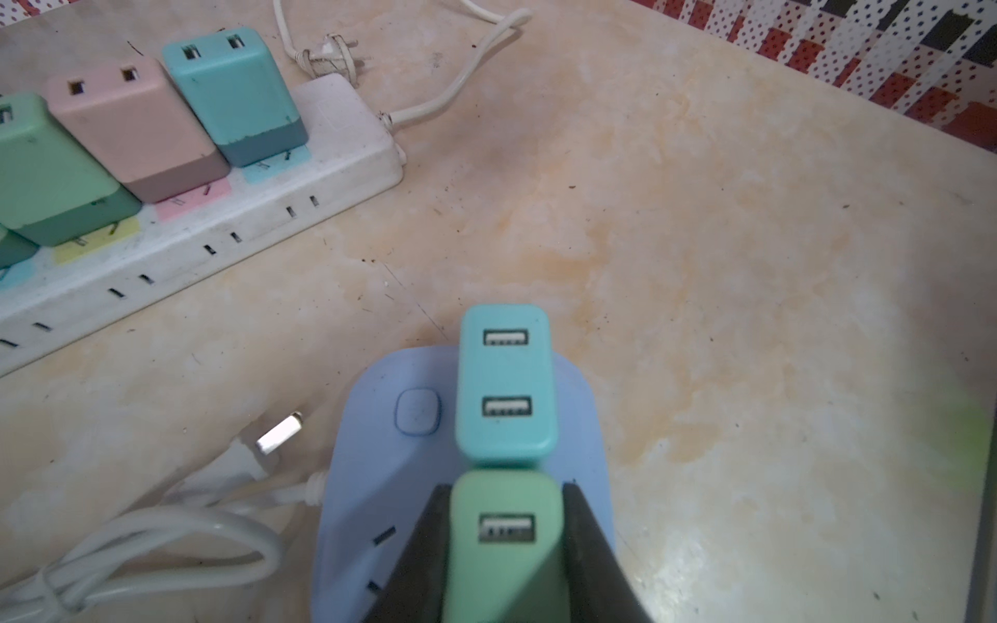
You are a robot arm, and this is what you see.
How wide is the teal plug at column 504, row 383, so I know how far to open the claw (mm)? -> 24 mm
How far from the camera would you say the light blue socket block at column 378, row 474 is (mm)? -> 118 mm
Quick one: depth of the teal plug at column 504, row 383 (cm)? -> 8.7 cm
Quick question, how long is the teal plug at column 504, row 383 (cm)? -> 3.9 cm
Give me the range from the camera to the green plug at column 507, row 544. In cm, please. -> 7.2 cm
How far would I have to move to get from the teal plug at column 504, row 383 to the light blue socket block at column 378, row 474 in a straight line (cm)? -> 6.4 cm
